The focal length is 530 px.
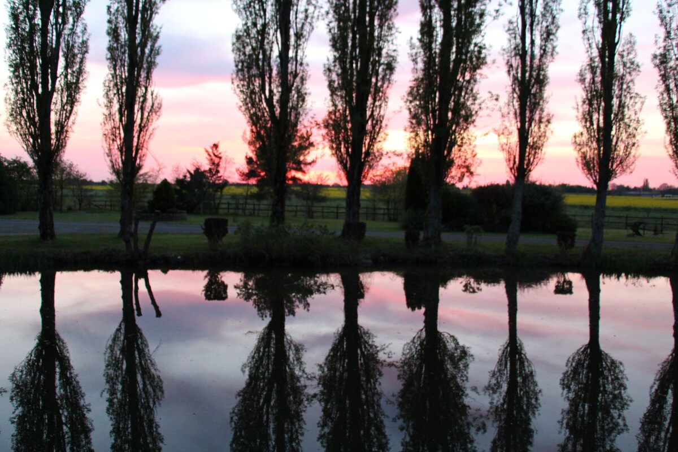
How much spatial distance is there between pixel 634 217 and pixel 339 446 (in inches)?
1210

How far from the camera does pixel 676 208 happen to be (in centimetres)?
4719

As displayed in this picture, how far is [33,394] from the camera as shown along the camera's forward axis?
5449 millimetres

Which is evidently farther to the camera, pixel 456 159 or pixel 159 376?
pixel 456 159

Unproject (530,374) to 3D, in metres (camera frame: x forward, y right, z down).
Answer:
(6.32, 2.26, 1.76)

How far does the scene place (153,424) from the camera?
4836 millimetres

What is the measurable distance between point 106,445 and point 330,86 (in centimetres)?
1372

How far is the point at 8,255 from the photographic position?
13.4 m

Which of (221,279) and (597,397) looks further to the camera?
(221,279)

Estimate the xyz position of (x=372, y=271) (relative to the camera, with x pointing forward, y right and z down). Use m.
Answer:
(14.32, 0.89, 1.22)

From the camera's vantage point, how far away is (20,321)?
8.32 m

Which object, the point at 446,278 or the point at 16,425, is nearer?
the point at 16,425

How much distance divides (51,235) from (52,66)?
4.92 metres

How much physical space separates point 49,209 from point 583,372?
14.9m

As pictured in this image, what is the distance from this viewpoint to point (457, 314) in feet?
30.5

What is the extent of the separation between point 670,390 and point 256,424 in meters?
4.58

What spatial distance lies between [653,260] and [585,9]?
24.4 feet

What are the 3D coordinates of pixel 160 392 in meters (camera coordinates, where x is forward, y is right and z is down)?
(5.55, -1.86, 1.73)

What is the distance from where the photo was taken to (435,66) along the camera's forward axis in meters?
15.5

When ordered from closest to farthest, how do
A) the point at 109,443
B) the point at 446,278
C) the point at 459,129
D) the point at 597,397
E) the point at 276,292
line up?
the point at 109,443 < the point at 597,397 < the point at 276,292 < the point at 446,278 < the point at 459,129

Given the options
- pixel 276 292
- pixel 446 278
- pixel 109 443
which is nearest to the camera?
pixel 109 443

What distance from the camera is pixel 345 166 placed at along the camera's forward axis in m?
17.2

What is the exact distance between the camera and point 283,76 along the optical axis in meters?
16.2
